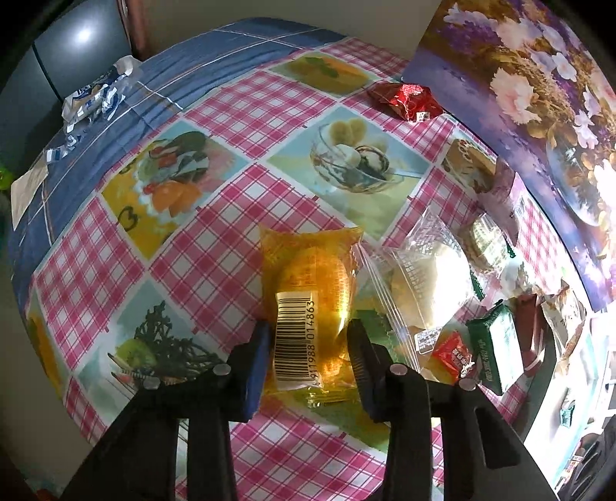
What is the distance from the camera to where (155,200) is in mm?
164

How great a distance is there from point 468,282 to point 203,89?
0.344m

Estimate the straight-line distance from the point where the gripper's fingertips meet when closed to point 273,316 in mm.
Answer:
23

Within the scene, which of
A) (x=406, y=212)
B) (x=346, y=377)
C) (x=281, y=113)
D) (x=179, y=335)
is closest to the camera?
(x=346, y=377)

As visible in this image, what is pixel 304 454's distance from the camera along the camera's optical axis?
0.401ft

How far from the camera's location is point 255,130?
0.193 meters

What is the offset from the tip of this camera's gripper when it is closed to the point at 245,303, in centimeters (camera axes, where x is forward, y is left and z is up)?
(1.9, 4.0, 1.0)

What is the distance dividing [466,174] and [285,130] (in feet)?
0.660

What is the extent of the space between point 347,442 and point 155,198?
23.9 centimetres

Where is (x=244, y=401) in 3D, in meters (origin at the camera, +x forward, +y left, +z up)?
(0.066, 0.021, -0.045)

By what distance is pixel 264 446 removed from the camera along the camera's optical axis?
12.2 cm

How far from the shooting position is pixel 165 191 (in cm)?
16.7

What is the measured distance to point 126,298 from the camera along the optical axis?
0.459 ft

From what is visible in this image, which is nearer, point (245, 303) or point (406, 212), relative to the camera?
point (245, 303)

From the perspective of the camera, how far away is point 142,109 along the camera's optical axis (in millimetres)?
198

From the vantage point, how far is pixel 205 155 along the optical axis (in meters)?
0.181

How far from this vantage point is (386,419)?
0.064 metres

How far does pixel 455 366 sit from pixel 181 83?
43.0 cm

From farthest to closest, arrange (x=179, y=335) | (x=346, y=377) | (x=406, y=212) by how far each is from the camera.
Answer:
(x=406, y=212)
(x=179, y=335)
(x=346, y=377)

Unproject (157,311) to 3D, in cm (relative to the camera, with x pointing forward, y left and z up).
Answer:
(14.1, 10.6, -3.3)

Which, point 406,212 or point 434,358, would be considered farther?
point 406,212

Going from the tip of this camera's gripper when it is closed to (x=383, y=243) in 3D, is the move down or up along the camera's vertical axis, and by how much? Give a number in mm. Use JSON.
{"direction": "up", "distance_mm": 51}

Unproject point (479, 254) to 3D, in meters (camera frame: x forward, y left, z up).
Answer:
(0.157, -0.141, 0.008)

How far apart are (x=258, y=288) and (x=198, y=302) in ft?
0.141

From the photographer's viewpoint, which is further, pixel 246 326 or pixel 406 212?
pixel 406 212

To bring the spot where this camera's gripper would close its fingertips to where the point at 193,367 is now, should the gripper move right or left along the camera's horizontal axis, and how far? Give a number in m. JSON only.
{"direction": "left", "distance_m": 0.075}

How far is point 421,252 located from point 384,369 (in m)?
0.076
